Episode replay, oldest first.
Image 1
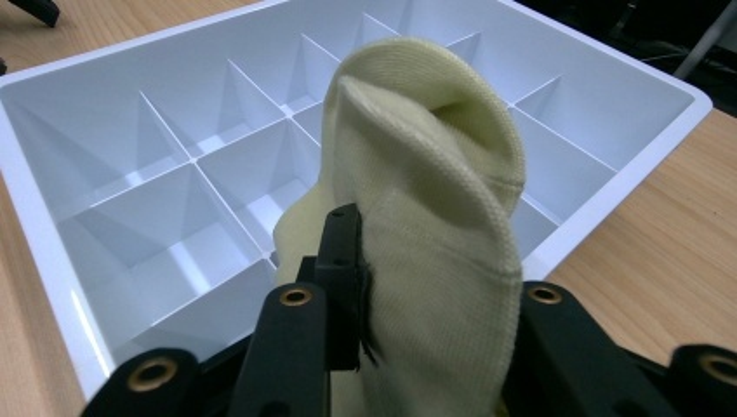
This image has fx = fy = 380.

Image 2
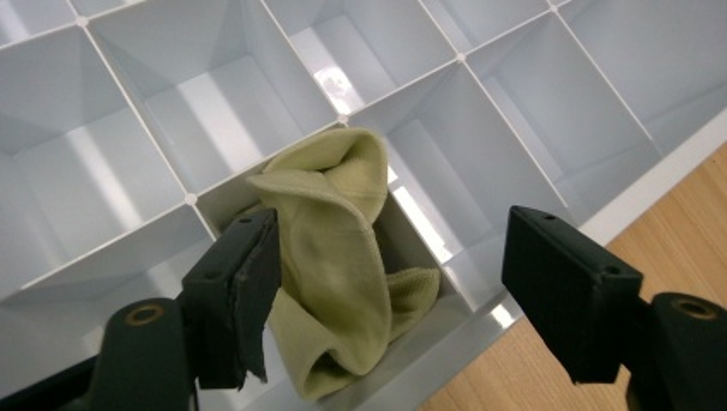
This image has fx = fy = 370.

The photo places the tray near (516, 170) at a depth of 6.1 inches.
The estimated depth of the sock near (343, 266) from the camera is 4.2 inches.
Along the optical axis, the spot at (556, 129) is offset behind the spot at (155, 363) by 5.7 inches.
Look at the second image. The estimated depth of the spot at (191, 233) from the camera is 5.7 inches.
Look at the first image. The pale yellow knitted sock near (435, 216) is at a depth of 2.7 inches.
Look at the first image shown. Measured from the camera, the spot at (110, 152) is 9.1 inches away.
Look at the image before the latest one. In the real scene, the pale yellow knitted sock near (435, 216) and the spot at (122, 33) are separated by 16.2 inches, point to point.
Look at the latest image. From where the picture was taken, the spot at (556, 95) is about 7.3 inches away.
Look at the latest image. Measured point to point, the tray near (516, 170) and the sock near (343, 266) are 3.6 inches apart.
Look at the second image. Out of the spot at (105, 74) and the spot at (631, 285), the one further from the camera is the spot at (105, 74).
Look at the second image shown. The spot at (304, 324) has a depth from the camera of 4.2 inches.
